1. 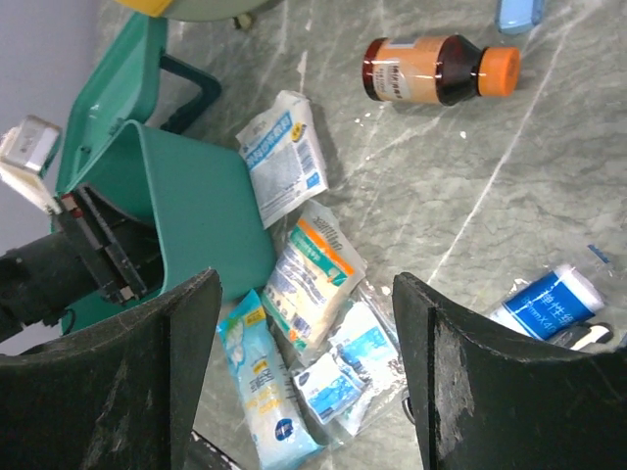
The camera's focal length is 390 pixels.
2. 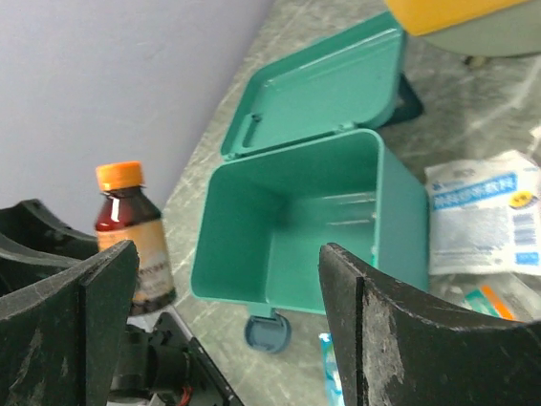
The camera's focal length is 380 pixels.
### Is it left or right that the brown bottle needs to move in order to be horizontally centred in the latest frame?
Right

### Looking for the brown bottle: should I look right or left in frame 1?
Right

